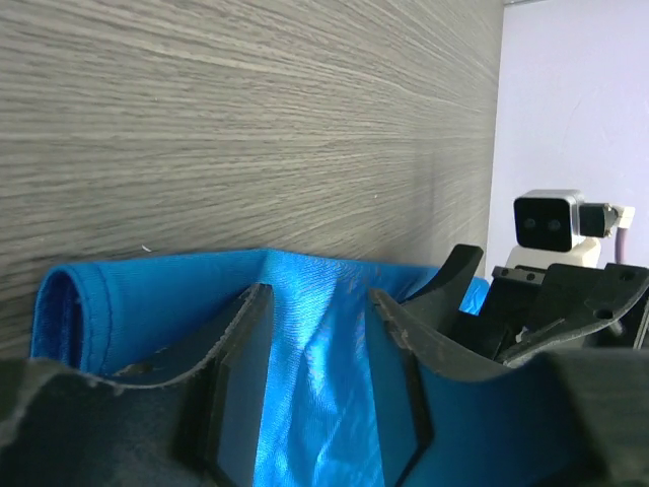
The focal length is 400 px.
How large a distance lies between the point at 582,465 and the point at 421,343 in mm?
57

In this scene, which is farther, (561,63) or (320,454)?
(561,63)

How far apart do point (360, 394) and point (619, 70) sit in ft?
1.863

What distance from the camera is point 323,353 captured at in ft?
0.641

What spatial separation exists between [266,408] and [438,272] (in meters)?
0.184

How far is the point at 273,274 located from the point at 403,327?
68 millimetres

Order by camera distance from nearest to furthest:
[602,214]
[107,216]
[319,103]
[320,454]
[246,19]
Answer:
[107,216], [246,19], [319,103], [320,454], [602,214]

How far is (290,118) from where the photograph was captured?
0.525ft

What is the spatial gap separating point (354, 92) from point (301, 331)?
122mm

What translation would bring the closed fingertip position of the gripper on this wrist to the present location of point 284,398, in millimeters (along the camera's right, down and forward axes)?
(-14, 48, 23)

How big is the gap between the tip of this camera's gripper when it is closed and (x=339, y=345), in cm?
6.8

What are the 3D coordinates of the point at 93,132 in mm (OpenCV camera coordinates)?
(-56, -27, 95)

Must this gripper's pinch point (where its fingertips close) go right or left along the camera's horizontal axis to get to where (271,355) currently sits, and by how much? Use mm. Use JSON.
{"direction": "left", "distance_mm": 19}

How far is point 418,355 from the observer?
81 mm

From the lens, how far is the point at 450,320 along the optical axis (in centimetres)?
29.0

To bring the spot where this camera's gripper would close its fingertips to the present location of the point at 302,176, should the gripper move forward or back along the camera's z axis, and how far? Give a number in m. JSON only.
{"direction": "forward", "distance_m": 0.022}

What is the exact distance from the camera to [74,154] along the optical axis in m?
0.091

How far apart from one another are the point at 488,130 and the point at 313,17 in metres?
0.436

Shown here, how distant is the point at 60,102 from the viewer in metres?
0.088

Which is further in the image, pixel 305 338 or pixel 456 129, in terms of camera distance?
pixel 456 129

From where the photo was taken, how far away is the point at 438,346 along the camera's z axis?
88 mm

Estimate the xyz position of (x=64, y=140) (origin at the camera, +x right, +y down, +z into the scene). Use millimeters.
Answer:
(-59, -24, 89)

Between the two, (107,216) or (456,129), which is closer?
(107,216)

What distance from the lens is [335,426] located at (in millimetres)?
212

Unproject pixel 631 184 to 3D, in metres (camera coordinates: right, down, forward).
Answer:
(0.417, -0.084, 0.537)

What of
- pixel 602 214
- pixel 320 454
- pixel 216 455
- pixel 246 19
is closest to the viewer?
pixel 216 455

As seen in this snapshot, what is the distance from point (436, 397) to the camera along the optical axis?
6.0 centimetres
